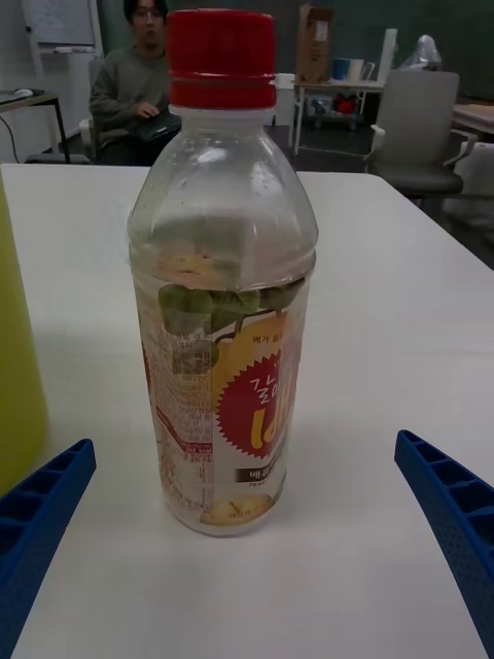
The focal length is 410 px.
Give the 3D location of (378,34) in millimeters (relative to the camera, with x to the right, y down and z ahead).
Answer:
(1305, -2875, 3851)

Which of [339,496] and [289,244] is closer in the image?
[289,244]

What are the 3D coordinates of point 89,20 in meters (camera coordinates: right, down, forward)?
(-1.437, -2.924, 3.738)

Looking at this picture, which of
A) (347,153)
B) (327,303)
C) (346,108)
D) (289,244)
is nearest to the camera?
(289,244)

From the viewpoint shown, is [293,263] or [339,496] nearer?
[293,263]

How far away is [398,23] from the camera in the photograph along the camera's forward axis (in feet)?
12.456

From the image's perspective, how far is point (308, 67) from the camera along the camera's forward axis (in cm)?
359.0

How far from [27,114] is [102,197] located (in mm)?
3648

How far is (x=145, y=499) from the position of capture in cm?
21.5

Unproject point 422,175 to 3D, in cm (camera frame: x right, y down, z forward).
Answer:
(98.6, -86.3, 220.4)

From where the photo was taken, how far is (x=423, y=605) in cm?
17.4

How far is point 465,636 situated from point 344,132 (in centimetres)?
520.6

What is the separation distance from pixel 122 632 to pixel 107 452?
0.097 m

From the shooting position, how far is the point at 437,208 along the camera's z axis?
9.812 feet

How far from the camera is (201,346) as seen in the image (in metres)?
0.136

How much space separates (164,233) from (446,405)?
9.41 inches

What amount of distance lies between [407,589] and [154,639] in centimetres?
11.1

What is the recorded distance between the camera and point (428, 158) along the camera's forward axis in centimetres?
226.9

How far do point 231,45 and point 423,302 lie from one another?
0.342 meters

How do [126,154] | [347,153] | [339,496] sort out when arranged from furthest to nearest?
[347,153], [126,154], [339,496]

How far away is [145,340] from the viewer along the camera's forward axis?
0.153 metres

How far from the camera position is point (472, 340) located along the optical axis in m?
0.339

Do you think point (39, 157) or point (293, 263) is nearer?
point (293, 263)
